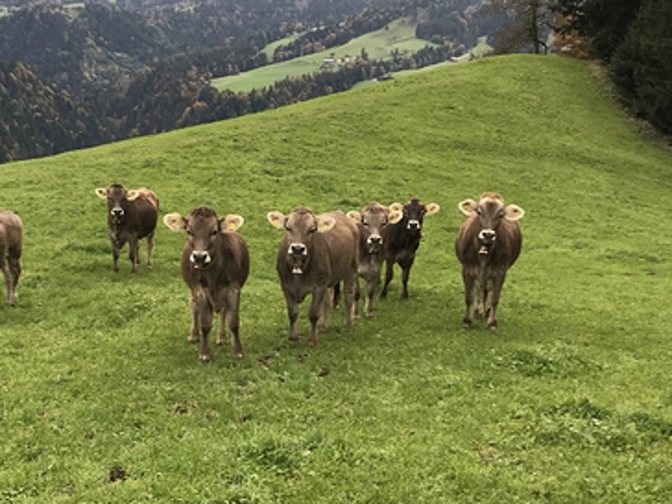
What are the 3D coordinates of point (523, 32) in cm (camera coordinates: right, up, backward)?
(1974, 2349, -7203)

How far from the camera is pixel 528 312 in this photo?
17.6 metres

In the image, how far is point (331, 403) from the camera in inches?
433

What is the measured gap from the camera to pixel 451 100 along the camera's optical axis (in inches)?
1875

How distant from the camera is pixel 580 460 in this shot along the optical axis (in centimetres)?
934

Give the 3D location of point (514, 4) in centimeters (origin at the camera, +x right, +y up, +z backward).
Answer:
(1816, 2560, -6959)

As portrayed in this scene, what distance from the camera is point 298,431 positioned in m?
9.78

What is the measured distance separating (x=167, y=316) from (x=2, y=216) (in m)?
5.97

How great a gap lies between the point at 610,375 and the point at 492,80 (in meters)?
43.6

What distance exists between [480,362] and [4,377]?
9101mm

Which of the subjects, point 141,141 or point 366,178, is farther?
point 141,141

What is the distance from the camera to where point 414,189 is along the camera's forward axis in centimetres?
3104

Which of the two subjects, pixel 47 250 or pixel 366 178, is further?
pixel 366 178

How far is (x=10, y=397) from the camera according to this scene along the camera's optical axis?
1043 cm

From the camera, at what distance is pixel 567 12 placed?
62397mm

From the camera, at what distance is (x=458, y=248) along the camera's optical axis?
16828 mm

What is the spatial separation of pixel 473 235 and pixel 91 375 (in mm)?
9273

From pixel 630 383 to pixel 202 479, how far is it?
27.7ft

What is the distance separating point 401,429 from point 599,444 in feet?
9.22

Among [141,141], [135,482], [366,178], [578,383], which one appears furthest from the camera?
[141,141]

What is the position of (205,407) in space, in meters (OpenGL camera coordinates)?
(-2.17, -2.56, -10.61)

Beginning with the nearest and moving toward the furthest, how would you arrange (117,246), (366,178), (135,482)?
(135,482)
(117,246)
(366,178)

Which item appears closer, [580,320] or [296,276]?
[296,276]
